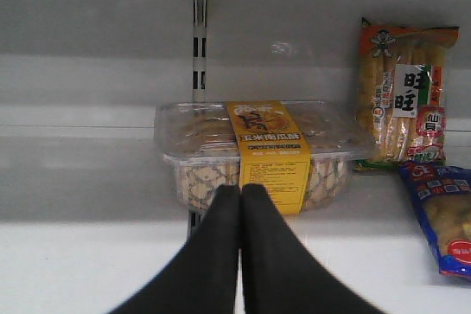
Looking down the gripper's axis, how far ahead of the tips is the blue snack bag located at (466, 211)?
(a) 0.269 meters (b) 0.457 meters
(a) 0.269 meters
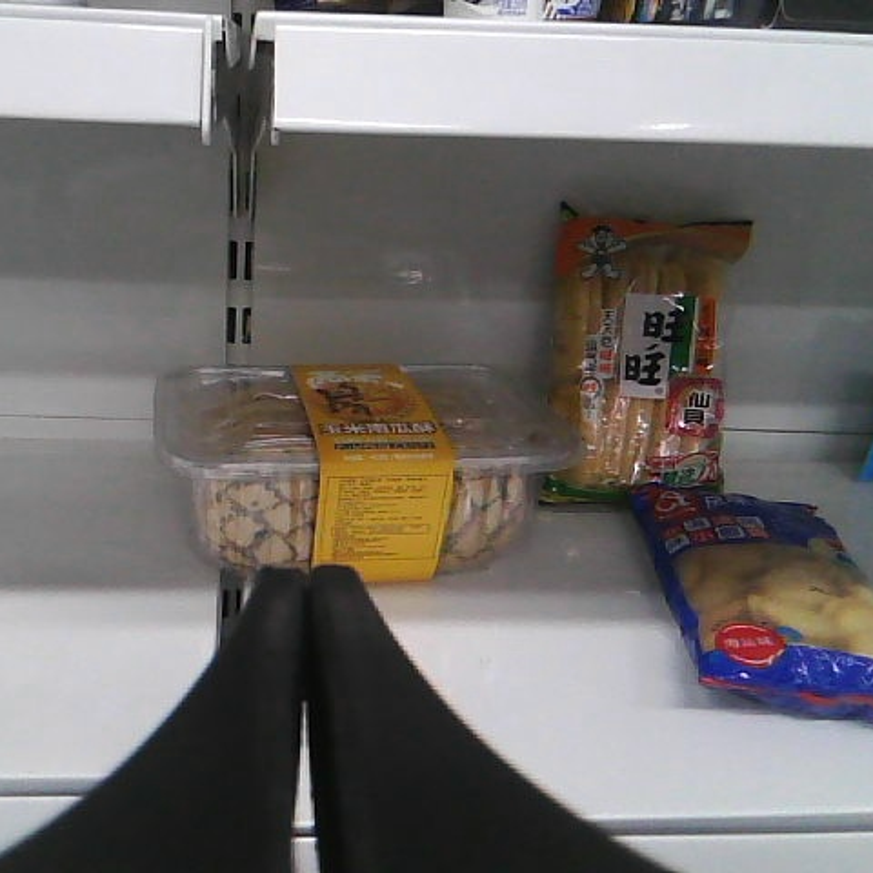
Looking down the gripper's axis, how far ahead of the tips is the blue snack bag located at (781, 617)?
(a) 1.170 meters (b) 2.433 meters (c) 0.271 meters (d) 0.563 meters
(c) 0.271 meters
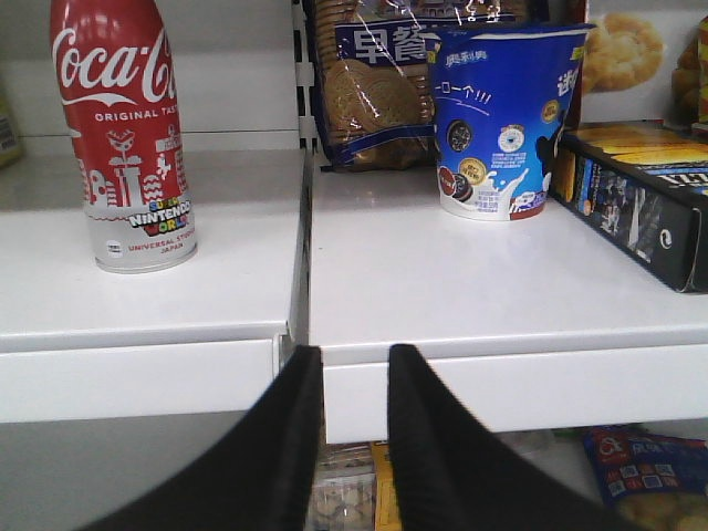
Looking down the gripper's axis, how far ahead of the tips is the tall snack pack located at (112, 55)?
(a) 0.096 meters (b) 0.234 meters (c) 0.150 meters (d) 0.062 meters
(c) 0.150 meters
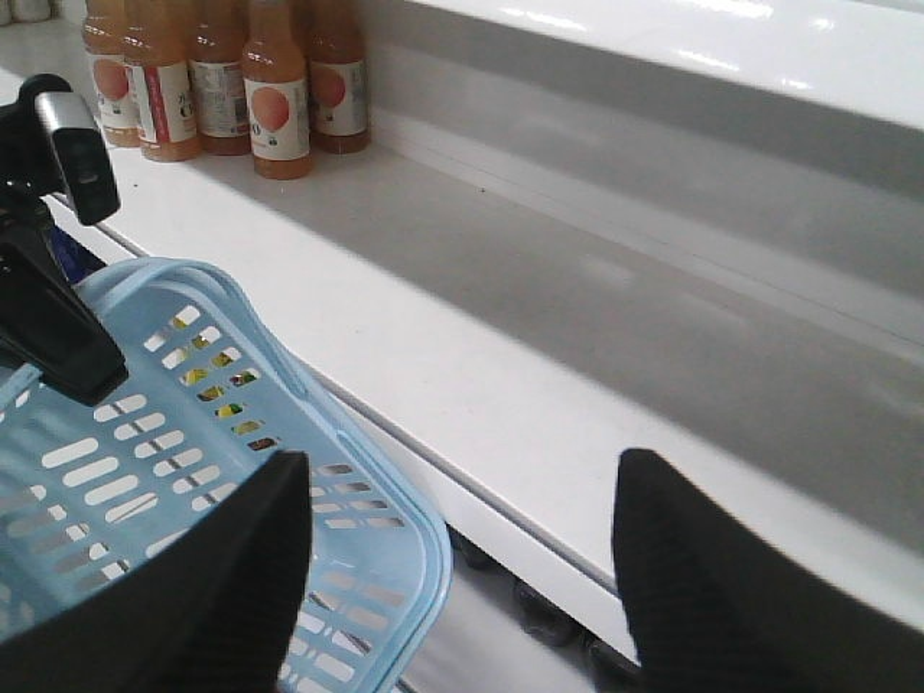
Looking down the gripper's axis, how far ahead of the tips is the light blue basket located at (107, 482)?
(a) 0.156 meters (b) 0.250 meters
(b) 0.250 meters
